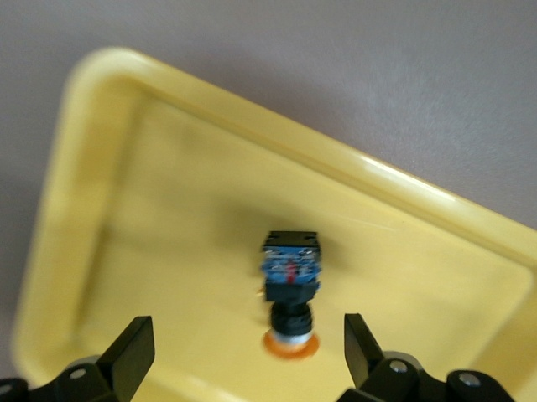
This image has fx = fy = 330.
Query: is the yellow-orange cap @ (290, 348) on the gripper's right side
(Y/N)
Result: Y
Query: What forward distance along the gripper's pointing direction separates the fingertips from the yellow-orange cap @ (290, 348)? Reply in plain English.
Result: Along the tool axis, the yellow-orange cap @ (290, 348) sits beyond the tool tip by 4.0 cm.
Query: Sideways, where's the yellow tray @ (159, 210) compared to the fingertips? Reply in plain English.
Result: The lateral move that lines the hand up with the yellow tray @ (159, 210) is 6.7 cm left.
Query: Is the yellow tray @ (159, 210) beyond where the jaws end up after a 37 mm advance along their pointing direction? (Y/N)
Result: Y
